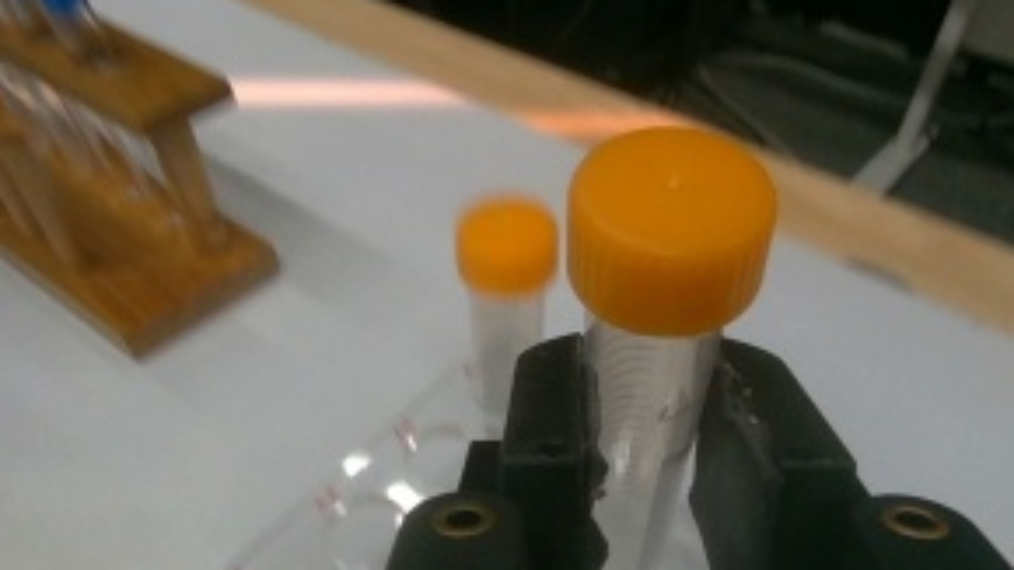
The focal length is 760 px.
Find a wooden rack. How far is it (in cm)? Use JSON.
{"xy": [71, 152], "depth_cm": 33.6}
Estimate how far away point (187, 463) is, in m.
0.250
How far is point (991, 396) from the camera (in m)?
0.293
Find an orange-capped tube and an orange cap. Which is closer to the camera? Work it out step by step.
Orange-capped tube: pixel (505, 225), depth ~ 15.1 cm
Orange cap: pixel (669, 183), depth ~ 6.2 cm
Depths: 6.2 < 15.1
Answer: orange cap
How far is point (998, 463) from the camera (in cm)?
27.0
